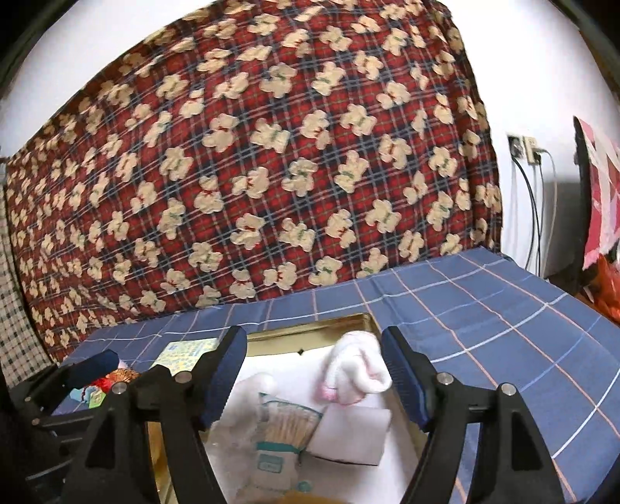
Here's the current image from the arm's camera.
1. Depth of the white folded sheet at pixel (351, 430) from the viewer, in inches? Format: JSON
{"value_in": 6.1}
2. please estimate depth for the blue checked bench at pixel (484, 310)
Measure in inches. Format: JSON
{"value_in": 11.5}
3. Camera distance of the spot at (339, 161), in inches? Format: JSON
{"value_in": 17.2}
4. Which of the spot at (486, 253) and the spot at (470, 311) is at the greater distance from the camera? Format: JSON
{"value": "spot at (486, 253)"}
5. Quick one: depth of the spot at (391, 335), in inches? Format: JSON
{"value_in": 4.0}
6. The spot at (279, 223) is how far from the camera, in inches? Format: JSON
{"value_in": 18.3}
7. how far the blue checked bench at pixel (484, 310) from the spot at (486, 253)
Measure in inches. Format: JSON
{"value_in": 9.7}
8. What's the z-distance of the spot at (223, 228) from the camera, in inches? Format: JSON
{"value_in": 17.7}
